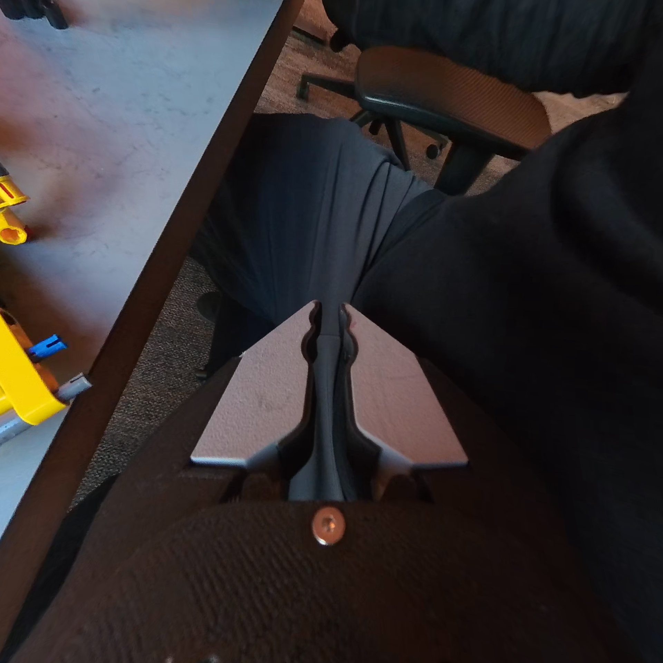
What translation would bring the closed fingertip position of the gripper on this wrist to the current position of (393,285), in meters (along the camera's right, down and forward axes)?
(0.040, -0.015, 0.027)

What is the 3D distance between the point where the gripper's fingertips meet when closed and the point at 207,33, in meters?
0.183

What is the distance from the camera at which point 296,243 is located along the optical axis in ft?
0.793

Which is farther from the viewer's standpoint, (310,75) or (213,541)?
(310,75)

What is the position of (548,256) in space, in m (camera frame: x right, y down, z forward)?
(0.099, -0.034, 0.127)

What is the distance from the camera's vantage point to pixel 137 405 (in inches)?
26.49

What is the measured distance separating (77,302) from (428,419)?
0.428 ft

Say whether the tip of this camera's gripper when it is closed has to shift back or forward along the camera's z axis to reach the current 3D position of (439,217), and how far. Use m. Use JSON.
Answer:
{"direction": "forward", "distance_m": 0.043}

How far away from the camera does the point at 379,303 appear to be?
0.598 ft

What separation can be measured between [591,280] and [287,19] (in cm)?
28.7

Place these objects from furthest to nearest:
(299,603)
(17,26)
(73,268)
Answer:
(17,26)
(73,268)
(299,603)

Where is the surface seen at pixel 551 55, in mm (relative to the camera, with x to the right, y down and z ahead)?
(186, -233, 235)

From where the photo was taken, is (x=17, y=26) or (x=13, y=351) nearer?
(x=13, y=351)

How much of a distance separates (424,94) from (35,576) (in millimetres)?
401

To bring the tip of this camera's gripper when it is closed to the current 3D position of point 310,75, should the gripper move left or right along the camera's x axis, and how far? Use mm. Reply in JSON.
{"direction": "left", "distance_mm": 82}

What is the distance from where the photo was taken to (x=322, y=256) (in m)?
0.235

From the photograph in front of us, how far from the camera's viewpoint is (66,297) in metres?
0.105

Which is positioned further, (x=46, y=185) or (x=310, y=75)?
(x=310, y=75)

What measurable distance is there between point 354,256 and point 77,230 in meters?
0.175

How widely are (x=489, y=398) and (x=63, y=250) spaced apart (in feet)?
0.613

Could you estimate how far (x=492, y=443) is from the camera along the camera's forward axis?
0.068 metres

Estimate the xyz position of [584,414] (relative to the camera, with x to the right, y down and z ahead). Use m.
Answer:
(0.094, 0.031, 0.104)

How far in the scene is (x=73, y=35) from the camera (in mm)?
143

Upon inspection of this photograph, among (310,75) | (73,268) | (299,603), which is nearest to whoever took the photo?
(299,603)

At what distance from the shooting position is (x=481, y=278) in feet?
0.476

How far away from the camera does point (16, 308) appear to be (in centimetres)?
10.0

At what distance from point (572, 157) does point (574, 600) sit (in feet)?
0.569
